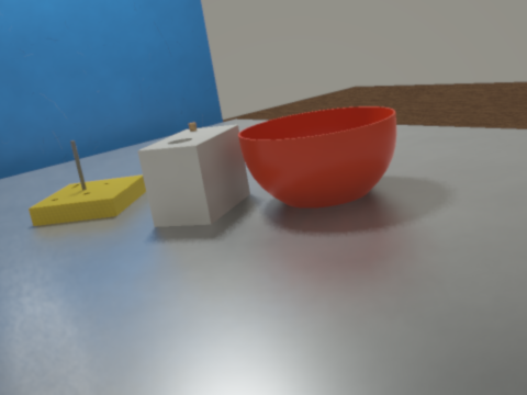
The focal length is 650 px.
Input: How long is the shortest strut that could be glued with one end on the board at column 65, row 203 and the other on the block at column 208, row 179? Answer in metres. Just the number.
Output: 0.06
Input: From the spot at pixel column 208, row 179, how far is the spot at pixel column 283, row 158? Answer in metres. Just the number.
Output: 0.07
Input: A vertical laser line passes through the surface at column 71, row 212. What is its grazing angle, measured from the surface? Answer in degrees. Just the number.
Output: 0
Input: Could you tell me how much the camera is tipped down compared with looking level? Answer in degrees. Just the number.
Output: 15
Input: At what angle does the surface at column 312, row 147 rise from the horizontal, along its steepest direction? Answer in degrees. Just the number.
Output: 88
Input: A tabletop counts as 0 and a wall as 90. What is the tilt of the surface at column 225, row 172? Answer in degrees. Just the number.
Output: 90
